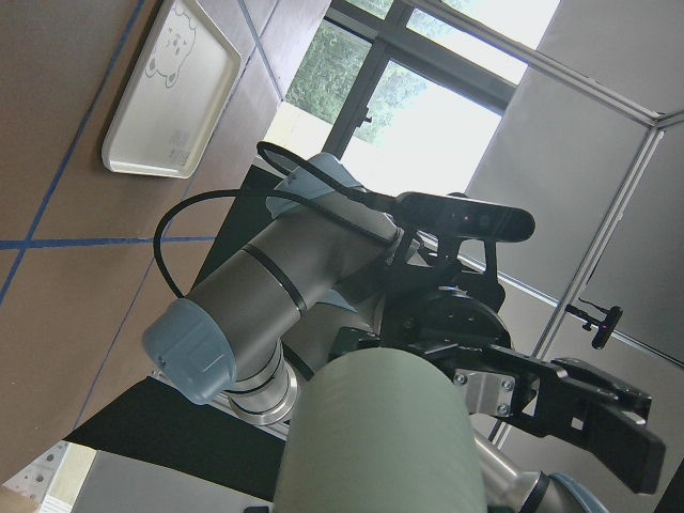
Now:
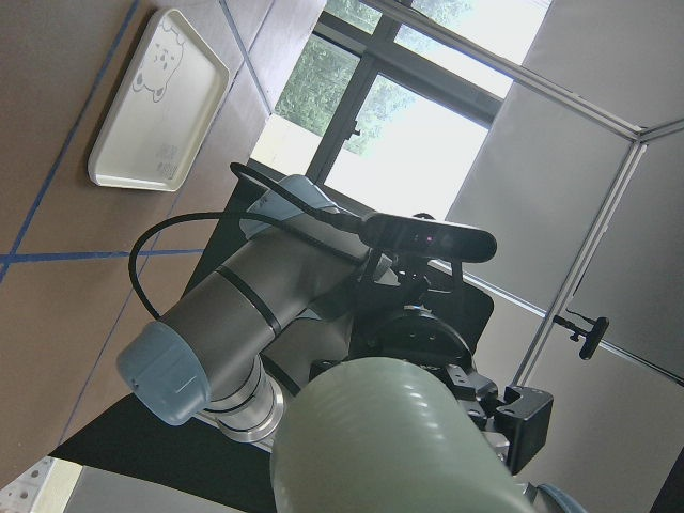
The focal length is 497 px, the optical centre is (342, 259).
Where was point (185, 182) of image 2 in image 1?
[197, 169]
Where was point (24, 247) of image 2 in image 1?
[39, 233]
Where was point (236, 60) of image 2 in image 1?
[248, 45]
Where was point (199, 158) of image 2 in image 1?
[211, 145]
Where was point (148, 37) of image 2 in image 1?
[160, 22]
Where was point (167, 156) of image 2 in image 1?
[179, 142]
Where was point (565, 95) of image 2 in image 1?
[582, 81]
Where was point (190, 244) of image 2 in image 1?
[202, 231]
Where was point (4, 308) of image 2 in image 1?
[21, 293]
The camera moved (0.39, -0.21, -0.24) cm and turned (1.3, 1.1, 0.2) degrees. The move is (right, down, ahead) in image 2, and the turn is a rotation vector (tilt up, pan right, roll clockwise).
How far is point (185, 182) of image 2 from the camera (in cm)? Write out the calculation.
Match in image 1: (197, 169)
Lens distortion: small
Without the rotation = (197, 169) rotated by (-1.3, -1.1, -0.2) degrees = (187, 181)
Shift in x = 187 - 185 = 2 px, too small to triangulate
Depth ≈ 90.4 cm
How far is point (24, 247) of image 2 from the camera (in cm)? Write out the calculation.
Match in image 1: (39, 233)
Lens distortion: small
Without the rotation = (39, 233) rotated by (-1.3, -1.1, -0.2) degrees = (26, 245)
Shift in x = 26 - 24 = 2 px, too small to triangulate
Depth ≈ 51.5 cm
